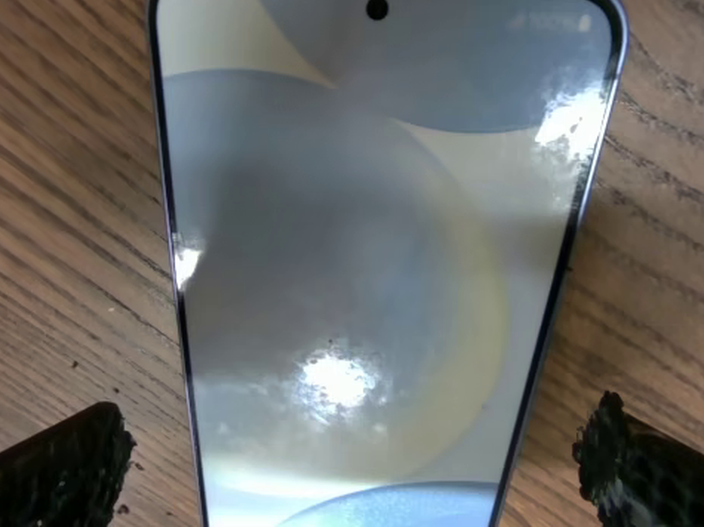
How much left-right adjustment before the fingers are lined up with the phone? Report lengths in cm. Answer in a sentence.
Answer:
The TCP must translate sideways to align with the phone, by 0.4 cm to the right.
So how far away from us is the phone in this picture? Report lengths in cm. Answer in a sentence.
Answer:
In this image, the depth of the phone is roughly 9.1 cm.
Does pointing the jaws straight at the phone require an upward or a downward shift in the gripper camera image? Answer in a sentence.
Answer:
The gripper, to aim squarely at the phone, must move in the image up.
